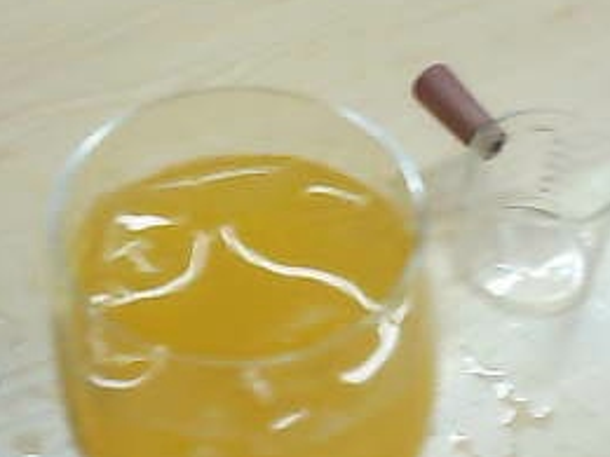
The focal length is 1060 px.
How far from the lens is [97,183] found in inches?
8.07

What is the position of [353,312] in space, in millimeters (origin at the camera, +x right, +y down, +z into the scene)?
(9, 15, 192)

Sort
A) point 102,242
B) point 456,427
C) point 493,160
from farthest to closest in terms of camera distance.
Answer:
point 493,160 → point 456,427 → point 102,242

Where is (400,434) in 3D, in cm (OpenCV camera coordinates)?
(1.8, 3.9, 19.8)

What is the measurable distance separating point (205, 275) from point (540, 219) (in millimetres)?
282

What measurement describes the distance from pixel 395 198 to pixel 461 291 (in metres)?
0.23

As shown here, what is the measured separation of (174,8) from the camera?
54.0 centimetres

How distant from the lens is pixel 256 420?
0.581ft

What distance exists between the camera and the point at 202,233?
0.20 metres

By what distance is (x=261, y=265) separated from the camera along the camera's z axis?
0.649 ft

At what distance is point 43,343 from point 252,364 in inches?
9.93

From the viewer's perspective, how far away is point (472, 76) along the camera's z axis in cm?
51.0

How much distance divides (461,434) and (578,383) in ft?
0.17

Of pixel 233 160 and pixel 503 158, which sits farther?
pixel 503 158

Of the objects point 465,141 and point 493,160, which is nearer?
point 465,141

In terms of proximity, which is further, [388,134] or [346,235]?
[388,134]

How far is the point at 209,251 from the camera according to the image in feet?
0.65

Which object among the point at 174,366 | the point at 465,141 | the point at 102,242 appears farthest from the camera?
the point at 465,141

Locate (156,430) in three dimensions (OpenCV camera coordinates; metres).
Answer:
(-0.026, 0.035, 0.183)

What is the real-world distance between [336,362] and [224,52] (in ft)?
1.18

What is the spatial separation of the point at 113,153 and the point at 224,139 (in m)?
0.02

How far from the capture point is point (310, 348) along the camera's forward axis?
0.18 metres

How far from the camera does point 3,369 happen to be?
399 millimetres
